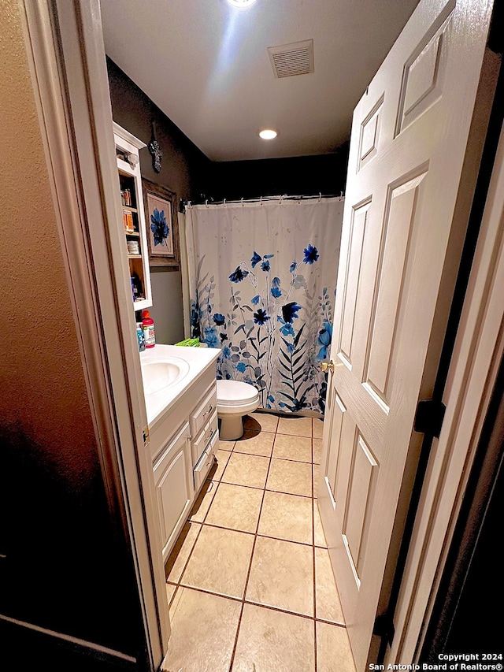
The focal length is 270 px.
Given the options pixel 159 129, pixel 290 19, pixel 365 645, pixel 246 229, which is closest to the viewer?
pixel 365 645

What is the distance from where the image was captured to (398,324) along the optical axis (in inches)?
29.8

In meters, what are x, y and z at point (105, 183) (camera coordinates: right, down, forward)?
(-0.31, -0.32, 0.57)

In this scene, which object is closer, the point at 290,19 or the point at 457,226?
the point at 457,226

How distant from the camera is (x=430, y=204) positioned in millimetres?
605

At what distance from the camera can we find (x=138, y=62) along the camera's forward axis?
138 centimetres

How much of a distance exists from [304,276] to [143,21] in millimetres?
1639

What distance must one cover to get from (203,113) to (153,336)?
1.55 meters

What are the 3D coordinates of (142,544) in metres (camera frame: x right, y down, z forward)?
(-0.33, 0.62, 0.81)

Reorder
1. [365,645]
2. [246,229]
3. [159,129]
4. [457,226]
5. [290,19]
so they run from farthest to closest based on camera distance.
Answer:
[246,229], [159,129], [290,19], [365,645], [457,226]

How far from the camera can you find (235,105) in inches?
69.7

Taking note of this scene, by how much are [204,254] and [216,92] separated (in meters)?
1.07

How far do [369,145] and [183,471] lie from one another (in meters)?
1.58

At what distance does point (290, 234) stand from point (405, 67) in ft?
4.91

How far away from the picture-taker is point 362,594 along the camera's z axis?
900 mm

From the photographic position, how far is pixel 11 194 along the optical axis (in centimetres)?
54

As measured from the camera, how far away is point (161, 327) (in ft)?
6.68

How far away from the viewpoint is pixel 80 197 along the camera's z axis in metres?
0.52

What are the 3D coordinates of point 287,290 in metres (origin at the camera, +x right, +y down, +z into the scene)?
(0.30, -0.39, 2.30)

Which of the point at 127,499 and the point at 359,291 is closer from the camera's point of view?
the point at 127,499

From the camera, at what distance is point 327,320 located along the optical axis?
7.52 feet

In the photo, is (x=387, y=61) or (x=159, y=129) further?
(x=159, y=129)

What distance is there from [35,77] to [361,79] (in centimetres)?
179
